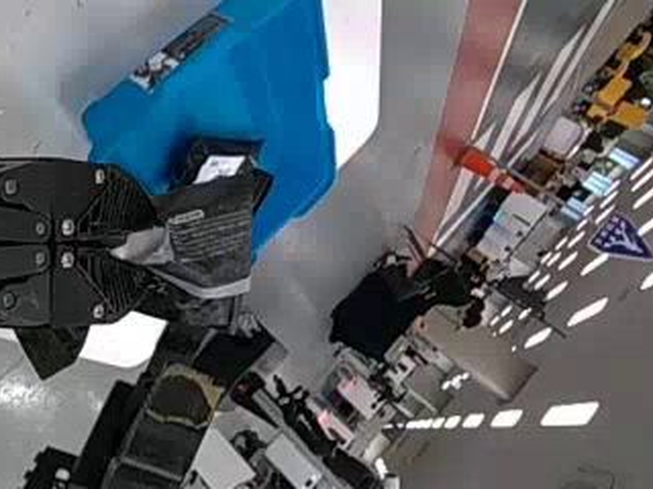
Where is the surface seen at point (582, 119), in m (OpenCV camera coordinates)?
(4.584, -2.261, 8.253)

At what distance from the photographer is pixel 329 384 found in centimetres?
705.5

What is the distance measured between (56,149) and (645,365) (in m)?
5.42

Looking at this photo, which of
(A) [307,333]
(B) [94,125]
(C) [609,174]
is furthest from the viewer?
(C) [609,174]

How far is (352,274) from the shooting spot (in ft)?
15.38

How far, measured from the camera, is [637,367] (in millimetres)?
4555

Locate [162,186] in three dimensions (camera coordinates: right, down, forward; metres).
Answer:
(-0.176, -0.062, 0.461)

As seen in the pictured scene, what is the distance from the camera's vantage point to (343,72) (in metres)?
0.61

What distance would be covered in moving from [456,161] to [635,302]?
281.8 centimetres

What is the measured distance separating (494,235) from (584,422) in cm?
412.1

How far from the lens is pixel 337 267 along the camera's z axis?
4.15m

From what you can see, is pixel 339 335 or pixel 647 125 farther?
pixel 647 125

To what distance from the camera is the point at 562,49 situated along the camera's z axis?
545.6 cm

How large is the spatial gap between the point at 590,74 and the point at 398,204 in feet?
19.46

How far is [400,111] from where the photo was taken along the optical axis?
2952mm

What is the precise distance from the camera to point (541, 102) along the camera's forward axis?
21.449 ft

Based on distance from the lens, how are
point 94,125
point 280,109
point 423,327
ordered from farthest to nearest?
point 423,327 → point 280,109 → point 94,125

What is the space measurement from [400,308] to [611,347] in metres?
2.66

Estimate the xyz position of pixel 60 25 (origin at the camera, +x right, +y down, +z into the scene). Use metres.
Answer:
(-0.184, -0.152, 0.289)

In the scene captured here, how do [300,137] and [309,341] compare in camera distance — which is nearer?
[300,137]

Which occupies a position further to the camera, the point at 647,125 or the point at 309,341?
the point at 647,125

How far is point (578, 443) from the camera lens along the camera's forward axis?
14.763 feet

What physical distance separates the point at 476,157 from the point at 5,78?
4955 mm
